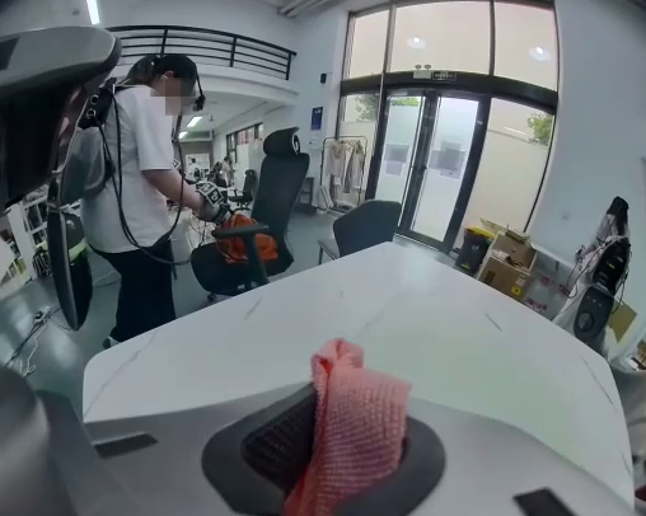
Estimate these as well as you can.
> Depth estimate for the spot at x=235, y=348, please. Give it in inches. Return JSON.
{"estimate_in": 7.8}
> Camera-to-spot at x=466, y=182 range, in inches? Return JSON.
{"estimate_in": 94.1}
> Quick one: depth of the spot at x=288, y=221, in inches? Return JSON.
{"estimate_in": 41.7}
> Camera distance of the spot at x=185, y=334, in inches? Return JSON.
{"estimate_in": 8.1}
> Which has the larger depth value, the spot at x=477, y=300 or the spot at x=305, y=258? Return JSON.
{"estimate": "spot at x=305, y=258"}
